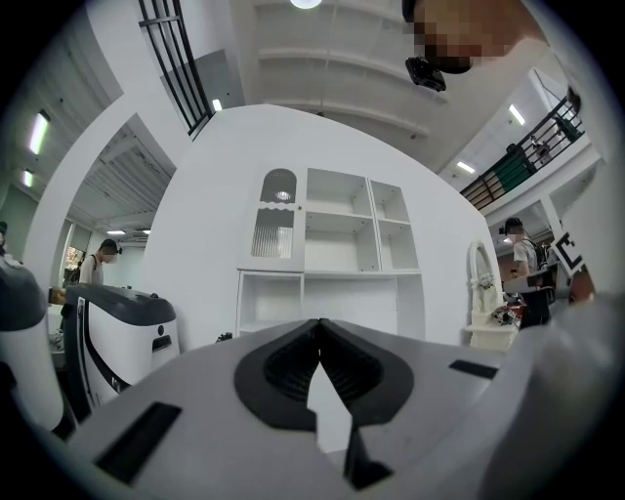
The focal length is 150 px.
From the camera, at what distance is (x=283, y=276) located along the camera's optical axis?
645 millimetres

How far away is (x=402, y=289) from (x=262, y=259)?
35.63 inches

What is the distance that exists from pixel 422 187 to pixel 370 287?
1.267 metres

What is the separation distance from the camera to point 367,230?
854 millimetres

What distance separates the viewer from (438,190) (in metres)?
1.363

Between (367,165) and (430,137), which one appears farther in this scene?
(430,137)

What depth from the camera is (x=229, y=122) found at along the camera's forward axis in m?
1.380

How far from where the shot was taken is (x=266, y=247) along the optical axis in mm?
644

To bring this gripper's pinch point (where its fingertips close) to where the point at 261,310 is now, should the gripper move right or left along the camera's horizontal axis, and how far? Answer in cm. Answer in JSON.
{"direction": "left", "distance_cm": 33.9}

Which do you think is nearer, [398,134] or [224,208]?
[224,208]

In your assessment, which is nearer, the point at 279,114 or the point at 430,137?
the point at 279,114

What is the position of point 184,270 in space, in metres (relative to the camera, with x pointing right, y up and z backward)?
(-0.937, -0.154, -0.848)

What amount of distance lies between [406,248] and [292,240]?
73.4 centimetres

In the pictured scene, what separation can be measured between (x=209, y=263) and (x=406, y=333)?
4.600 feet

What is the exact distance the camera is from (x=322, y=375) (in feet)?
1.944

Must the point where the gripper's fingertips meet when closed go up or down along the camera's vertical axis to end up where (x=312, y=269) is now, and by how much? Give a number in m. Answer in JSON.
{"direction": "down", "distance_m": 0.073}

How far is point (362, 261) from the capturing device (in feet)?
2.947

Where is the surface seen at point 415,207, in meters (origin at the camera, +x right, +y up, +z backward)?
(0.937, 0.384, -1.193)

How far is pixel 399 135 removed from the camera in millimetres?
3417

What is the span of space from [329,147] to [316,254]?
111.4 centimetres

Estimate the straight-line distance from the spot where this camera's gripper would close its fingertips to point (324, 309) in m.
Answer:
0.831

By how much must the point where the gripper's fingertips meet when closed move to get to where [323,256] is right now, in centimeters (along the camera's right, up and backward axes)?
(4.9, 0.4, -83.0)

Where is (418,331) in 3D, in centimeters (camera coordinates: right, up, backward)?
(62.1, -49.9, -70.9)

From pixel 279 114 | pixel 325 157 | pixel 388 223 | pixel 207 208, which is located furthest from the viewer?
pixel 279 114

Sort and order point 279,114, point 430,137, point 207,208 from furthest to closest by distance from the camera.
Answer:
point 430,137 > point 279,114 > point 207,208

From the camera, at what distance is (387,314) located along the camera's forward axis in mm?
910

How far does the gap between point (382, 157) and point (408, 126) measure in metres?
3.726
